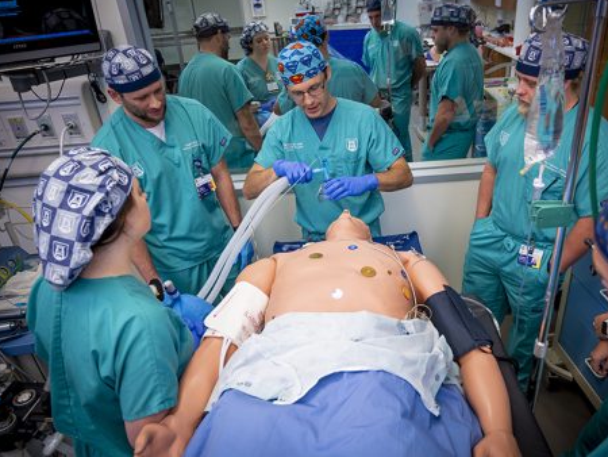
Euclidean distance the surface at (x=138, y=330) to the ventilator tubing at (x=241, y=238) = 0.78 m
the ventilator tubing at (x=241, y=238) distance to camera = 1.96 m
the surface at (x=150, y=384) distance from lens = 1.23 m
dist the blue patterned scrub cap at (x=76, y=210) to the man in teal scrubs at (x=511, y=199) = 1.34 m
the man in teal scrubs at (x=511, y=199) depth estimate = 1.91 m
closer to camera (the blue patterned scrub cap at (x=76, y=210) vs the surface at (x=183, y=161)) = the blue patterned scrub cap at (x=76, y=210)
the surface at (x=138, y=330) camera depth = 1.20 m
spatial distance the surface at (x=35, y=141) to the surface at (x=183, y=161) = 0.83 m
